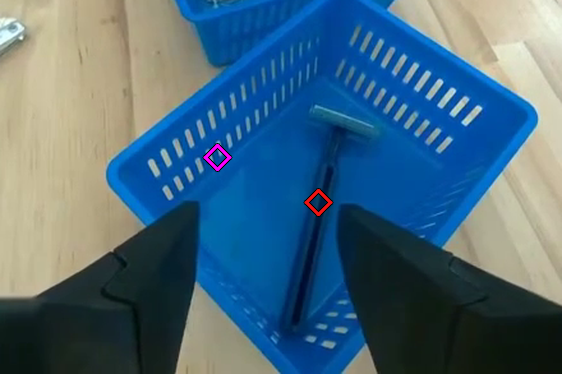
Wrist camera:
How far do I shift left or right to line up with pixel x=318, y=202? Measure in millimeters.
30mm right.

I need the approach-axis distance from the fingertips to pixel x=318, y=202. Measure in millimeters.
Roughly 91mm.

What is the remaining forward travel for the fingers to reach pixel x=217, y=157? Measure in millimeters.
Roughly 105mm.

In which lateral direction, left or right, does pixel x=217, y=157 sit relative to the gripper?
Left.

